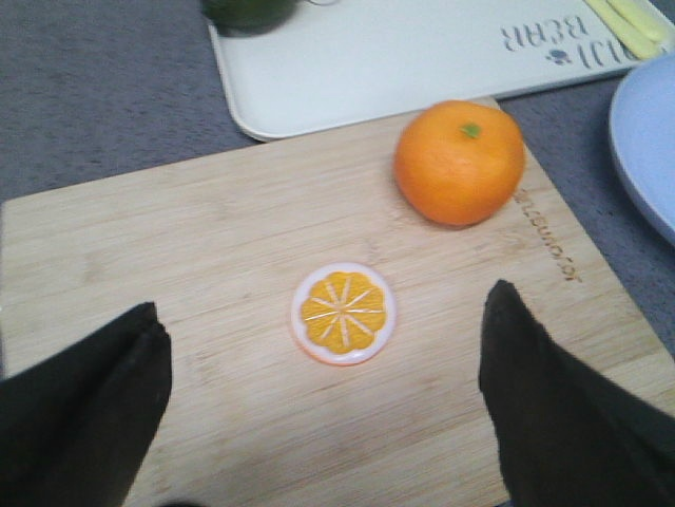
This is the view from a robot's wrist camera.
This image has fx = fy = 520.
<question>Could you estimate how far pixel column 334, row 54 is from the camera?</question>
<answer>41.6 centimetres.</answer>
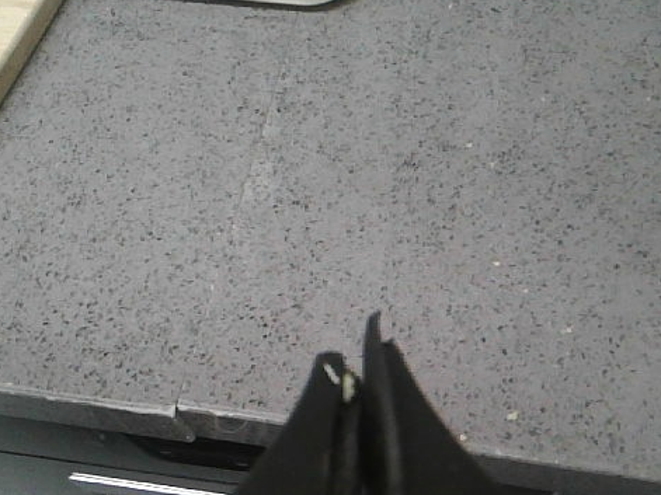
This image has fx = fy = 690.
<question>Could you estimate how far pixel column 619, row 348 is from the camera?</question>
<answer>30.1 centimetres.</answer>
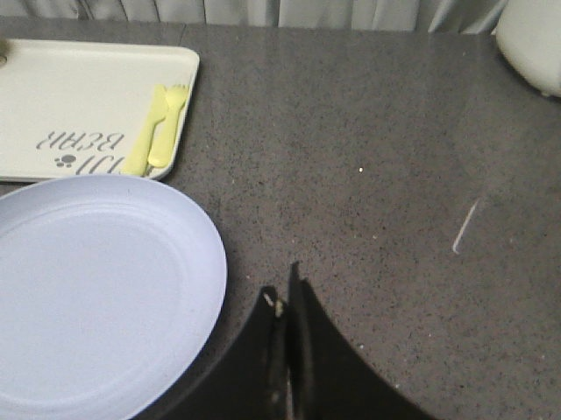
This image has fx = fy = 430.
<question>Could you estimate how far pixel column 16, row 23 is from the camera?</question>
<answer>64.0 centimetres.</answer>
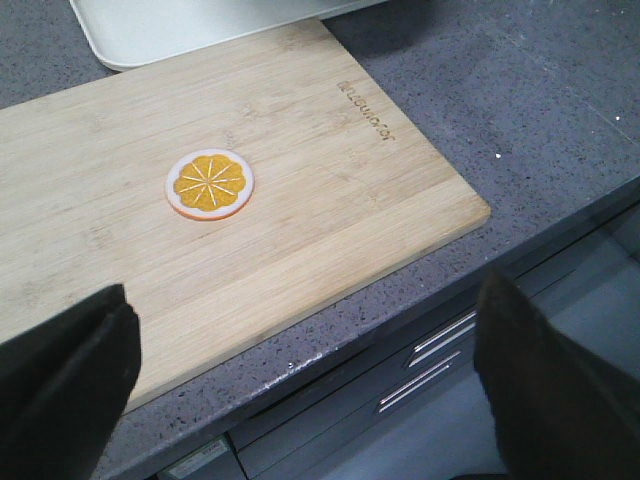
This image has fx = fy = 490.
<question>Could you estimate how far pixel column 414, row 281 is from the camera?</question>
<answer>30.7 centimetres.</answer>
